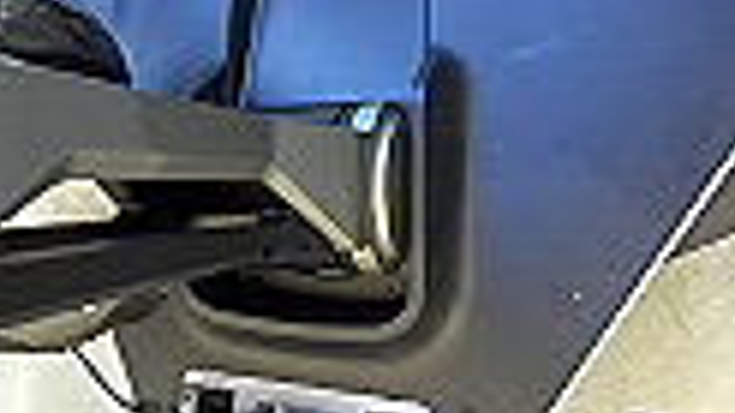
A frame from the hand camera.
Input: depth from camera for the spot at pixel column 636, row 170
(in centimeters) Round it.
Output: The spot at pixel column 636, row 170 sits about 36 cm away.
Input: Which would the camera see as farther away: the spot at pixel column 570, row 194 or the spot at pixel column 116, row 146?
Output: The farther one is the spot at pixel column 570, row 194.
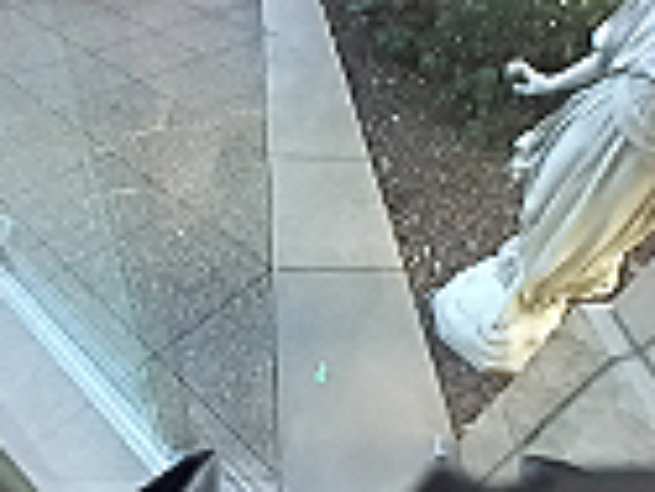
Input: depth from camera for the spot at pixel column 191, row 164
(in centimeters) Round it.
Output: The spot at pixel column 191, row 164 sits about 170 cm away.
